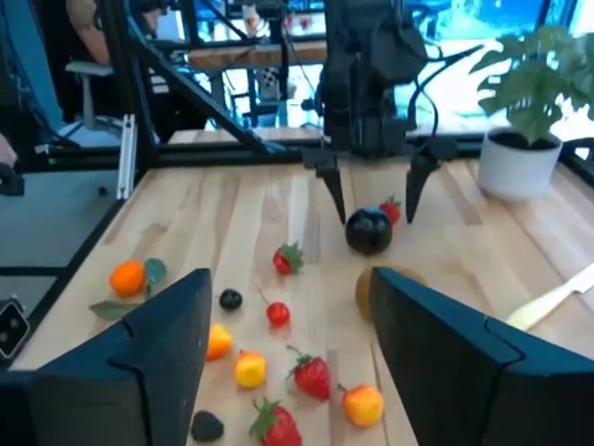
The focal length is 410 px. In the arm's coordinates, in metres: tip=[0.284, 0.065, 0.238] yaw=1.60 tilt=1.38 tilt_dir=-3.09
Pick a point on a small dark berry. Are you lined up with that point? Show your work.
Small dark berry: pixel (229, 296)
Where the gripper would land if lowered vertically: below the picture
Gap right in the picture ≈ -0.073 m
Gap up in the picture ≈ 0.247 m
Picture right, in the arm's axes = (cos(yaw), sin(yaw)) = (cos(1.60), sin(1.60)) = (-0.029, 1.000)
Picture up, in the arm's axes = (-sin(yaw), cos(yaw)) = (-1.000, -0.029)
Move = gap right × picture right + gap up × picture up = -0.073 × (-0.029, 1.000) + 0.247 × (-1.000, -0.029) = (-0.245, -0.080) m
Goal = tip + move = (0.284, 0.065) + (-0.245, -0.080) = (0.039, -0.015) m
Length of the move = √((-0.245)² + (-0.080)²) = 0.258 m
Lined up (within 0.02 m)? 0.258 ≥ 0.02, so no
